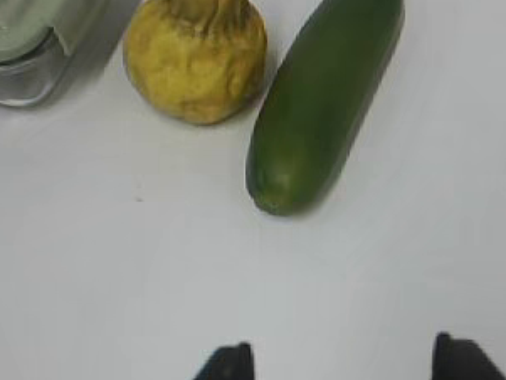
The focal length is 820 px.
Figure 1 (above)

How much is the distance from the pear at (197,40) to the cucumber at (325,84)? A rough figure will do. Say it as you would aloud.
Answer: six centimetres
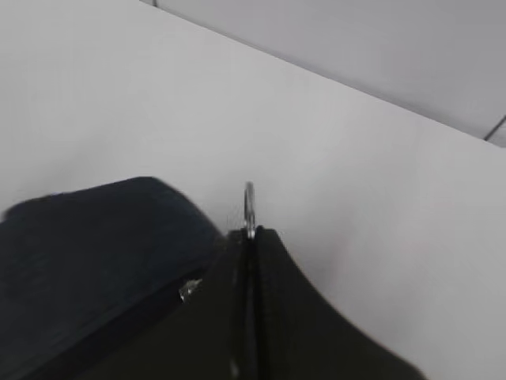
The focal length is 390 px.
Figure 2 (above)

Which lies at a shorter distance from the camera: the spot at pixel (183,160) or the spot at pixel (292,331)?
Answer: the spot at pixel (292,331)
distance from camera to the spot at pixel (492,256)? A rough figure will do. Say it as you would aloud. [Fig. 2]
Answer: thirty-two centimetres
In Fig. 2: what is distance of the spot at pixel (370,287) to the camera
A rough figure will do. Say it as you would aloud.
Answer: thirty-one centimetres
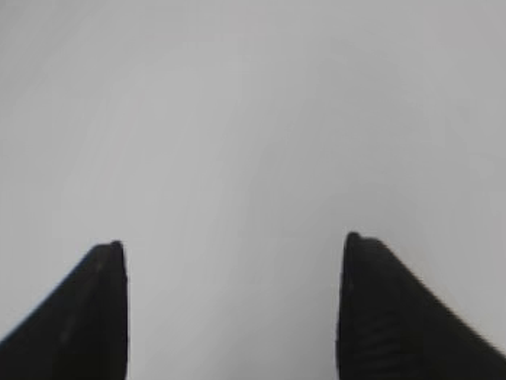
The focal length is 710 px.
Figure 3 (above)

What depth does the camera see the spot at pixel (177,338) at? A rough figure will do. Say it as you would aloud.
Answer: thirty-five centimetres
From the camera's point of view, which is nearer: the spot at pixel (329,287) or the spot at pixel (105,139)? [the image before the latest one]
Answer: the spot at pixel (329,287)
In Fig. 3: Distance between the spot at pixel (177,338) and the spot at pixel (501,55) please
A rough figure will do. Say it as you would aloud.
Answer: twenty-six centimetres
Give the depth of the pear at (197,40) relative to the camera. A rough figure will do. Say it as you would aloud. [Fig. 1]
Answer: forty centimetres
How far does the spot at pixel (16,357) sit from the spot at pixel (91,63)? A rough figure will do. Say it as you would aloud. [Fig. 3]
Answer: thirty-six centimetres
